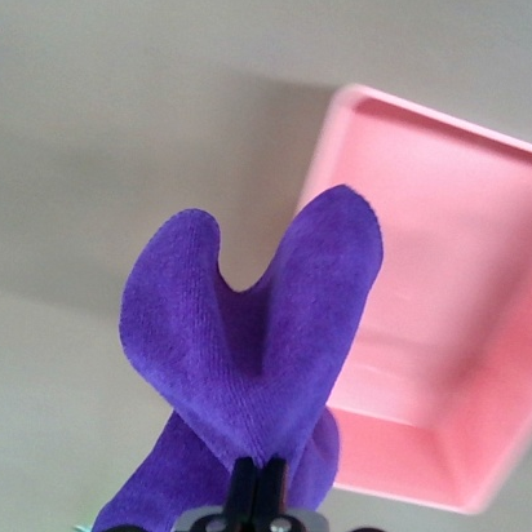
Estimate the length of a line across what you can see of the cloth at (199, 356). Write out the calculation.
Actual size ≈ 7.0 cm
Edges: (125, 347), (337, 374)
Size in the image = √((337 − 125)² + (374 − 347)²) = 214 px
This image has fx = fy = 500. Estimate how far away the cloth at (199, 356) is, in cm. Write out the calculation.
Distance from the camera = focal length × actual size ÷ size in the image = 500 × 7.0 ÷ 214 = 16.4 cm
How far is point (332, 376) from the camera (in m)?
0.162
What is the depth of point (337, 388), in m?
0.520
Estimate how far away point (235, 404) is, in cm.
15.5
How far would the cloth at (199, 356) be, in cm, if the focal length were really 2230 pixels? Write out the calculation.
Distance from the camera = focal length × actual size ÷ size in the image = 2230 × 7.0 ÷ 214 = 72.9 cm
